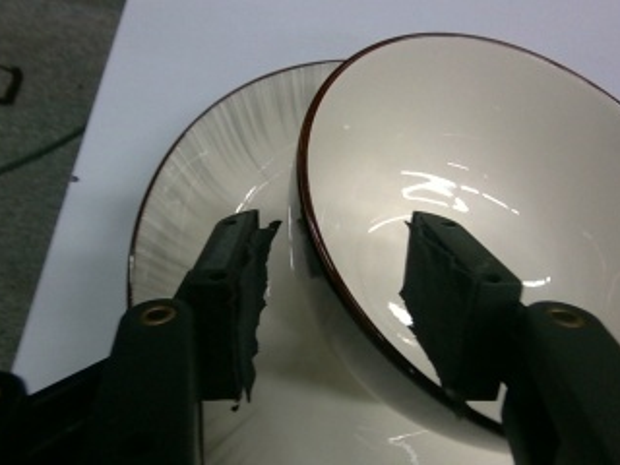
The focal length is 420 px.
[request] Give a pixel on a white bowl, and its distance along the optical axis in m. It may not be in the frame, in which case answer 'n/a'.
[reply] x=508, y=194, 0.168 m
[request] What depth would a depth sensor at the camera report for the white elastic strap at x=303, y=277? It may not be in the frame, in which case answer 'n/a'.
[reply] n/a
[request] At which pixel can you see a plate, and how far away, in m? It may not be in the frame, in which case answer 'n/a'.
[reply] x=198, y=185, 0.142 m
[request] How far is the point at x=117, y=165 from me, looking through this camera?
[reply] Estimated at 0.162 m.
